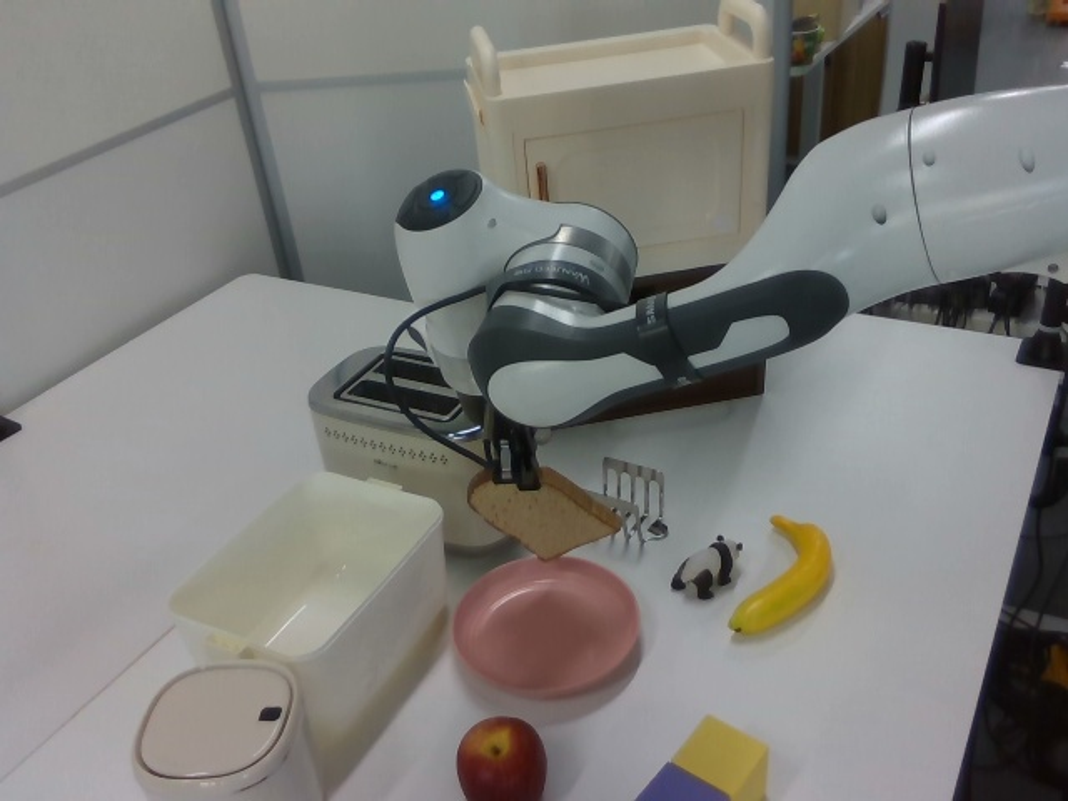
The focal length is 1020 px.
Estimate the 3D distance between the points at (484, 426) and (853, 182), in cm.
39.6
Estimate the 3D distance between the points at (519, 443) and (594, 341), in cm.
26.7
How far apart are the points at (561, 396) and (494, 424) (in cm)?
20.7
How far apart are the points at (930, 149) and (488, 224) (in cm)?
29.7
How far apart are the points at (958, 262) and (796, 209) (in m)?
0.099
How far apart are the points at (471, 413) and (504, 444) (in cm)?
4.5
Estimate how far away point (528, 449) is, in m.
0.937
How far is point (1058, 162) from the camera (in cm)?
55.7
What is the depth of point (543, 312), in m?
0.684
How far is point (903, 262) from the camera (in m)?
0.612
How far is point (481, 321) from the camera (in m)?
0.782
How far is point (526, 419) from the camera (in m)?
0.706
